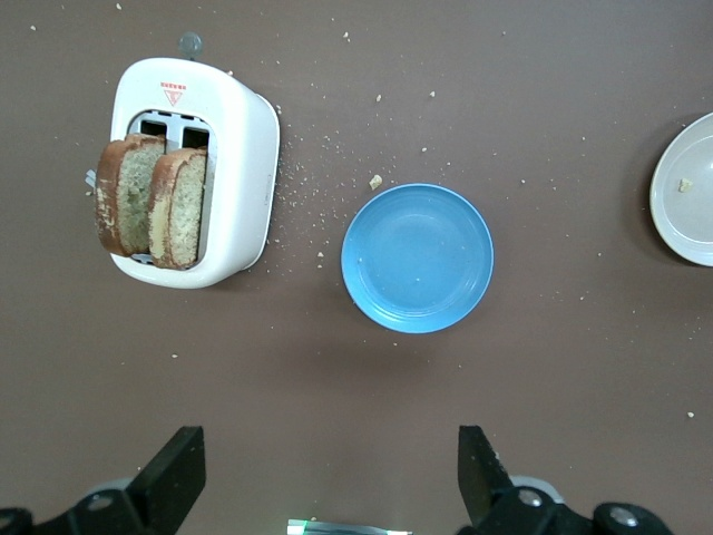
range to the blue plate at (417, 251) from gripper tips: 43 centimeters.
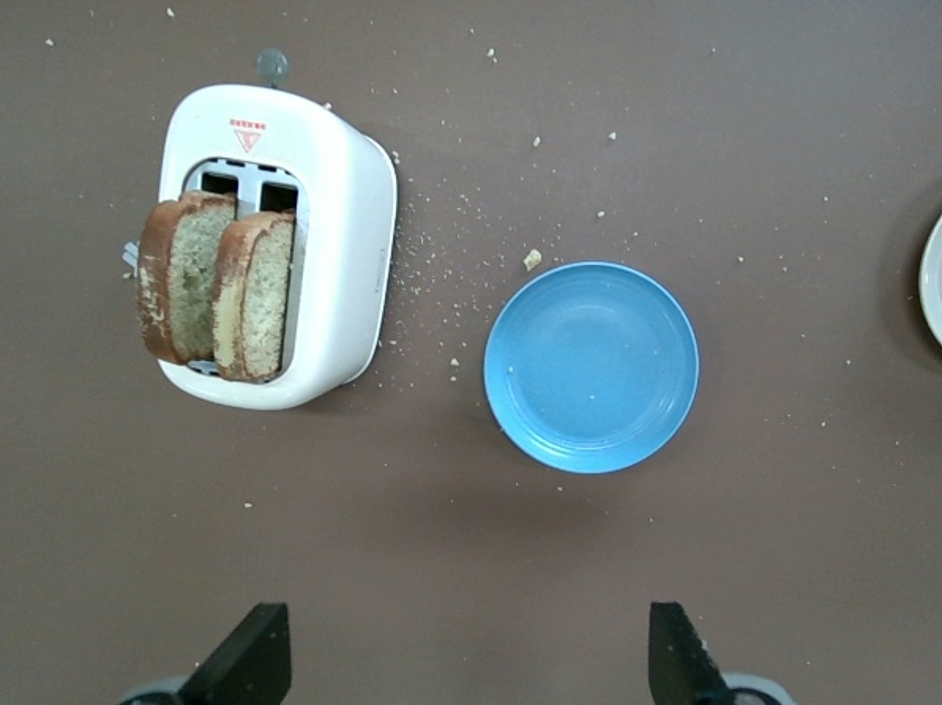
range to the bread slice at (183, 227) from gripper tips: 31 centimeters.
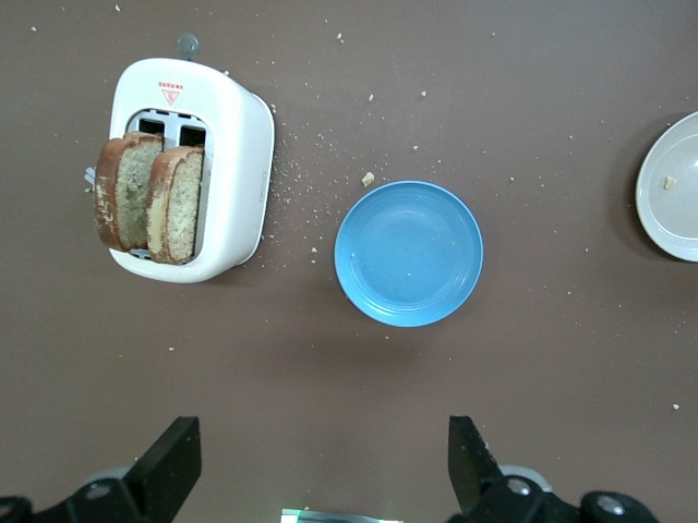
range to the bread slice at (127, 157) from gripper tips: 31 centimeters.
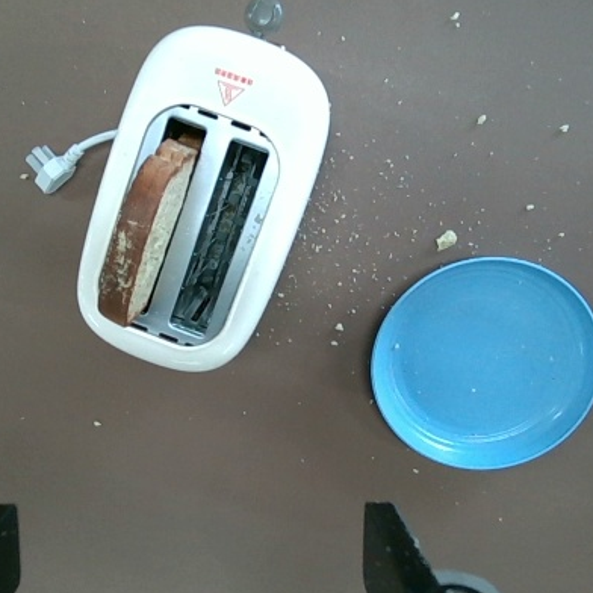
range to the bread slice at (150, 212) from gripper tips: 18 centimeters.
